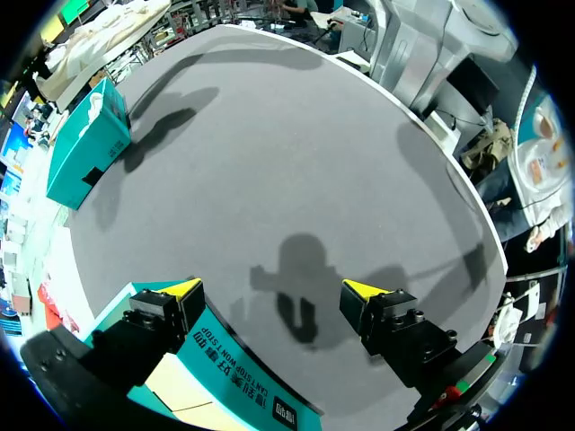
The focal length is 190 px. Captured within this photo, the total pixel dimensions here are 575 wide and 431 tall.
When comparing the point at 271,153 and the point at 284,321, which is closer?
the point at 284,321

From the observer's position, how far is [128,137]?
35.1 centimetres

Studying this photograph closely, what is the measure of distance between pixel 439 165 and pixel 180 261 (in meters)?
0.590

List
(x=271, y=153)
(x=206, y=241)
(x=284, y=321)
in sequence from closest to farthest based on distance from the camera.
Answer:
1. (x=284, y=321)
2. (x=206, y=241)
3. (x=271, y=153)

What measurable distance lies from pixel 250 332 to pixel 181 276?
0.149 m

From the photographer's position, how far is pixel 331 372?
0.231m

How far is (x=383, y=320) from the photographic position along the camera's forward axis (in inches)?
2.53

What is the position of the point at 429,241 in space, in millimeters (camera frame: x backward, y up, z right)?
(-283, -50, 285)

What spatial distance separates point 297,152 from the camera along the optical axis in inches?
13.16

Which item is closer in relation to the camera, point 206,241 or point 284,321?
point 284,321

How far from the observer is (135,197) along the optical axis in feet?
1.064

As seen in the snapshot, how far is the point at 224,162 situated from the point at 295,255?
0.210 meters

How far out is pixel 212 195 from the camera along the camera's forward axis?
0.318 meters

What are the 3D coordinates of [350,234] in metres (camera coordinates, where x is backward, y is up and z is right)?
(-0.293, -0.032, 0.112)

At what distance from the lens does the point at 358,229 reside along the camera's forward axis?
0.967 ft

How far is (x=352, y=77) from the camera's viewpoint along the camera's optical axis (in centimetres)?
40.3

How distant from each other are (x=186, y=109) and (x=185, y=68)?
266mm

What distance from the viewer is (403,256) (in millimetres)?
279

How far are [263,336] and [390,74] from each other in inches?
35.20

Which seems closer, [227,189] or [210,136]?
[227,189]

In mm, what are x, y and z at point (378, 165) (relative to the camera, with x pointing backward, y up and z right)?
(-325, 95, 188)

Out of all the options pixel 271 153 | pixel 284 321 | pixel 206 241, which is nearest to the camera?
pixel 284 321

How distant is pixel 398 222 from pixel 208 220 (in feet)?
1.091
